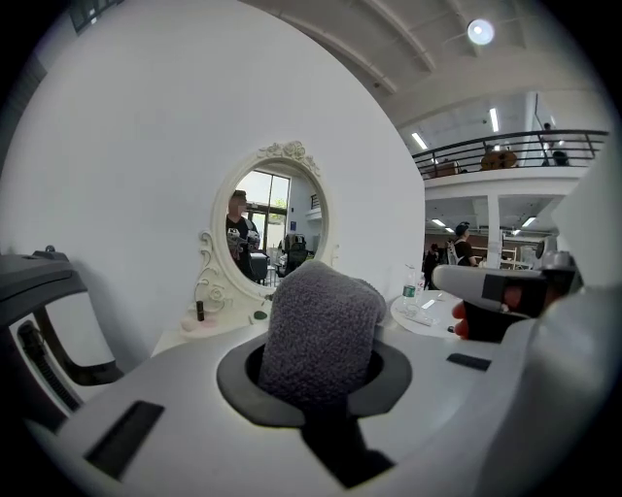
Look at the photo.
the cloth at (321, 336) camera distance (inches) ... 2.8
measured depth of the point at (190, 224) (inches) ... 16.4
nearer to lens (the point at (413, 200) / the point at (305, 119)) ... point at (305, 119)
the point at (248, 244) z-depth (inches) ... 22.1
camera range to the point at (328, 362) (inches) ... 2.5
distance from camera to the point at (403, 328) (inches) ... 27.0
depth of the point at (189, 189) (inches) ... 15.7
